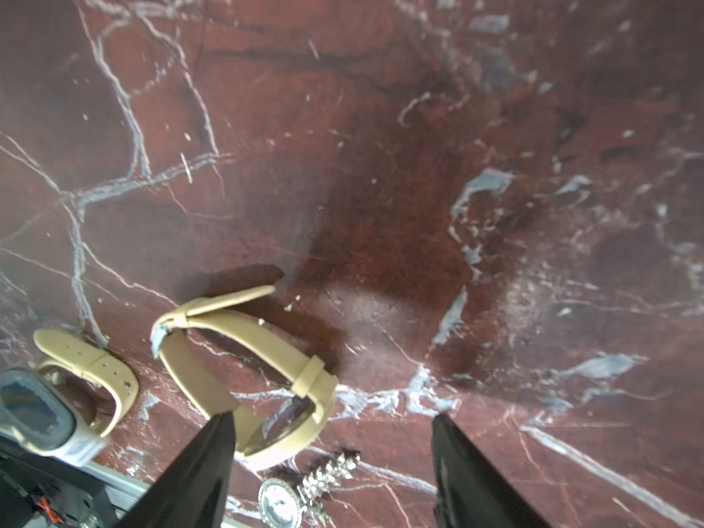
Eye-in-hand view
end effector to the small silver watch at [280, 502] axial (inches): 0.9
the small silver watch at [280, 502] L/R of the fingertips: left
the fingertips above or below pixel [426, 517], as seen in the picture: above
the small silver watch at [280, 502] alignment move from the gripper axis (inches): left: 1.0, down: 3.5
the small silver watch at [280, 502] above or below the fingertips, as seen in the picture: below
